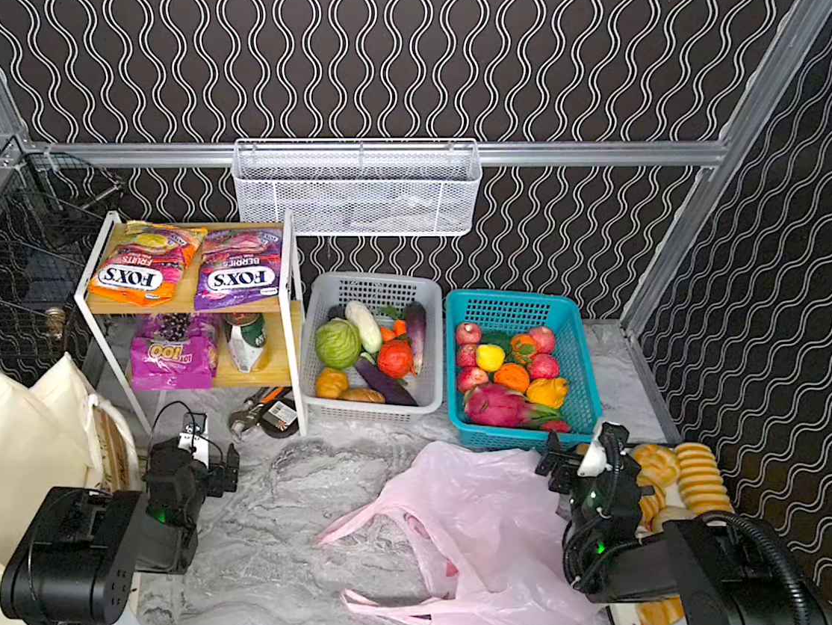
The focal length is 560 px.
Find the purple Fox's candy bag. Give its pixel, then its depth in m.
(236, 265), 0.796 m
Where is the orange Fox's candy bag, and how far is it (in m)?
(144, 268), 0.794 m
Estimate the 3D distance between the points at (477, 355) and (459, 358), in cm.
5.7
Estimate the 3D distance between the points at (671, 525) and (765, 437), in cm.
48.3
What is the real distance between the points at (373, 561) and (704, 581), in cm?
50.3
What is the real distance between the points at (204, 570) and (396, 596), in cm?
30.6
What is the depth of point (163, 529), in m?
0.673
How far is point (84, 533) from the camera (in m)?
0.549
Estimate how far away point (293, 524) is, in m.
0.939
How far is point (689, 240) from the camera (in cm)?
106.1
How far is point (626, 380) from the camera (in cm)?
112.1
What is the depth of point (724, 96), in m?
0.890
